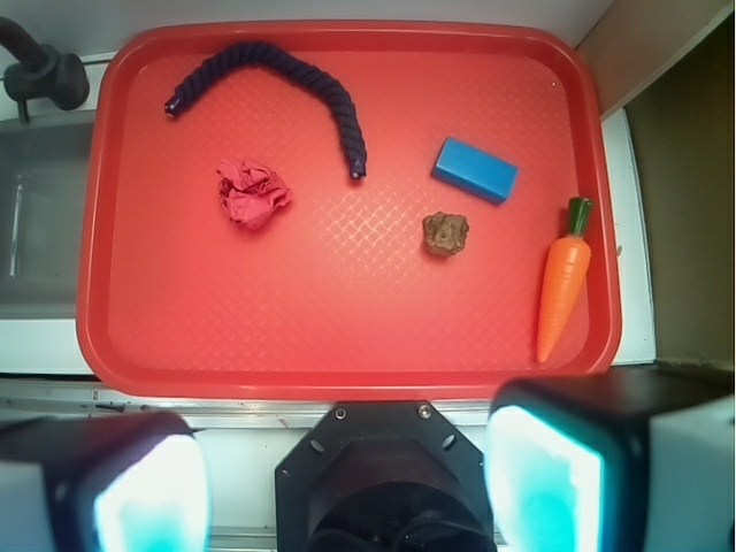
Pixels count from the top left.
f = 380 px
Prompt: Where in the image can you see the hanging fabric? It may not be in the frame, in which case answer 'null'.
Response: null

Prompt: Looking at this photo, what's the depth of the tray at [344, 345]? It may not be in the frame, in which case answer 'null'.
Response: 28.8 centimeters.

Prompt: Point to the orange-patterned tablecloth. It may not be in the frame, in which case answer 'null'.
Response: null

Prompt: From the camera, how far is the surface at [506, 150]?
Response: 30.8 centimeters.

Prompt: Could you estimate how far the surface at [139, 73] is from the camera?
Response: 30.3 centimeters.

